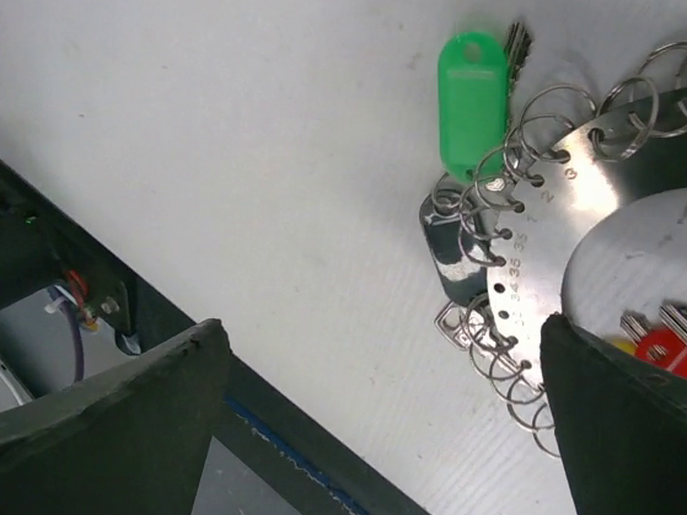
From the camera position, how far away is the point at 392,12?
169 mm

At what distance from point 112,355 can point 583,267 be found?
0.443 meters

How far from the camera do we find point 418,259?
211mm

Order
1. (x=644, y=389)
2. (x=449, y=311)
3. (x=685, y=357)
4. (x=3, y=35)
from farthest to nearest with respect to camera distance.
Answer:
(x=3, y=35) → (x=449, y=311) → (x=685, y=357) → (x=644, y=389)

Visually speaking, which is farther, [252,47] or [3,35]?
[3,35]

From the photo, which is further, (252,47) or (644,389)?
(252,47)

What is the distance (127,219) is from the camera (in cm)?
35.0

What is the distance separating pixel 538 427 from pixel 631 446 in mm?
132

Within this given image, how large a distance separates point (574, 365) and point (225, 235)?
211mm

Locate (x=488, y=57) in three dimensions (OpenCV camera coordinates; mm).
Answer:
(42, -57, 149)

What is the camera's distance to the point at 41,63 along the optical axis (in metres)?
0.324

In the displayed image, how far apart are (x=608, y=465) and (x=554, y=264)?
0.086 m

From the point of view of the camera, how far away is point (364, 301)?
0.244 metres

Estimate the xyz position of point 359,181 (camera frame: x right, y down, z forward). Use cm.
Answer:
(0.7, -3.0, 21.2)

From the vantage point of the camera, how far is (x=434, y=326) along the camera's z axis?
223 mm

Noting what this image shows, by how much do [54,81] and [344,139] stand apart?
0.214m

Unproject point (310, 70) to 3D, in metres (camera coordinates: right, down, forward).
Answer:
(-0.012, -0.070, 0.202)

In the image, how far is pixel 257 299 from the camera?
30.0 cm

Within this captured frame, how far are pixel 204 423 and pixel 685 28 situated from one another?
5.86 inches

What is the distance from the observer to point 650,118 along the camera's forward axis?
0.133 m

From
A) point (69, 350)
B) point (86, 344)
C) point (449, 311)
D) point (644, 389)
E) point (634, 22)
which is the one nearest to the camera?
point (644, 389)

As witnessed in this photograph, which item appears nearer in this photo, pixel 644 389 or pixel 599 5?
pixel 644 389

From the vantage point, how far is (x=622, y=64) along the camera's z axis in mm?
132
